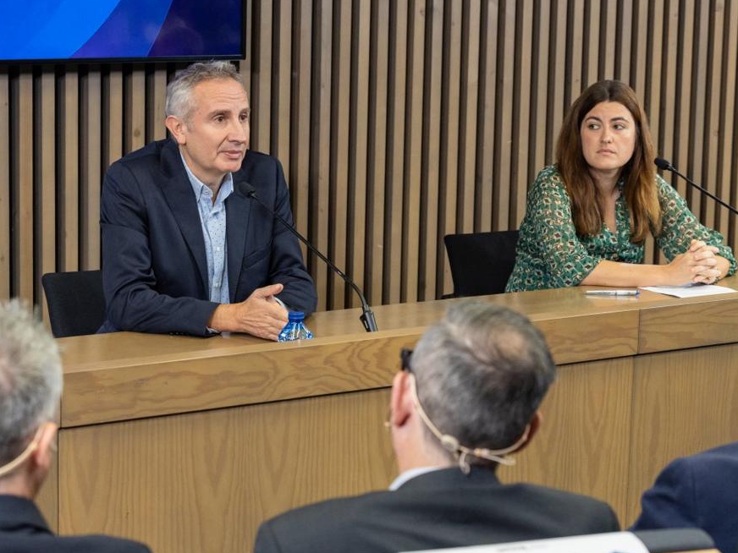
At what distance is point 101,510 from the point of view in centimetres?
261

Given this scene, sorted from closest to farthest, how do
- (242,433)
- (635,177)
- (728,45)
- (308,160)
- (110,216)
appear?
(242,433) → (110,216) → (635,177) → (308,160) → (728,45)

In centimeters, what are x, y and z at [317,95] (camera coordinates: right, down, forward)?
(-19, -68, 512)

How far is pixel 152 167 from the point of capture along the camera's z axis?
3623 millimetres

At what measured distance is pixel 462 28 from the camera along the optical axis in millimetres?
5422

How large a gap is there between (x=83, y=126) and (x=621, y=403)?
2284 mm

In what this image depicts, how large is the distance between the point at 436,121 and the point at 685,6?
4.50ft

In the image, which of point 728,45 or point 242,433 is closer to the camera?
point 242,433

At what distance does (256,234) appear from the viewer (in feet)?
12.2

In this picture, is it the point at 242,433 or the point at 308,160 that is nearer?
the point at 242,433

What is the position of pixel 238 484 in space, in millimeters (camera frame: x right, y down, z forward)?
(-264, 419, 2749)

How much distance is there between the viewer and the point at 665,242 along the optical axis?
445 cm

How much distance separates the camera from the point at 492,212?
5668mm

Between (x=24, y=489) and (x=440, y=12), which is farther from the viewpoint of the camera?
(x=440, y=12)

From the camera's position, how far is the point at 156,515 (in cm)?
266

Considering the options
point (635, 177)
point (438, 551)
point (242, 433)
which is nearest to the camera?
point (438, 551)

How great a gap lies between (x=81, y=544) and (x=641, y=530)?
35.4 inches

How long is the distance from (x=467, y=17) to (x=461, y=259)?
133 centimetres

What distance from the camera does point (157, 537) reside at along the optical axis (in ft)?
8.75

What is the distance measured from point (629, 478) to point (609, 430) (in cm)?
15

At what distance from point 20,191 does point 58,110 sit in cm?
32

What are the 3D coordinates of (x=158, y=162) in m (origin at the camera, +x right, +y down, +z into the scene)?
(-0.56, -0.31, 3.66)

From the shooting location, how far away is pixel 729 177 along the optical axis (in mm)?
6215
